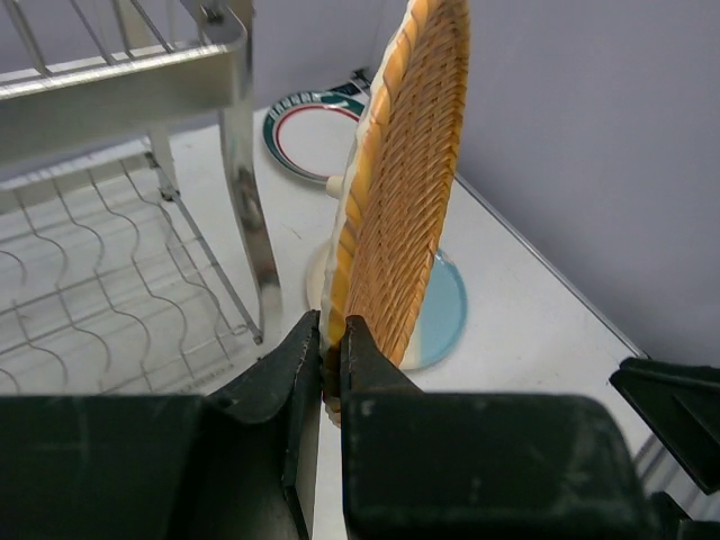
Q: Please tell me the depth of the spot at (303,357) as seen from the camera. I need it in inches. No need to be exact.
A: 4in
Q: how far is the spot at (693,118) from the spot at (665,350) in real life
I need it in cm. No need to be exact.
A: 32cm
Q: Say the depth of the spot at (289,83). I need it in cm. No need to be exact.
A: 72cm
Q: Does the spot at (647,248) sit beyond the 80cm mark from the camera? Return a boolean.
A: False
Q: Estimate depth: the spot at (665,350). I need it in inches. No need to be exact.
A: 24in
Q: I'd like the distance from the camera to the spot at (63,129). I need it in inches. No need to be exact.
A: 6in
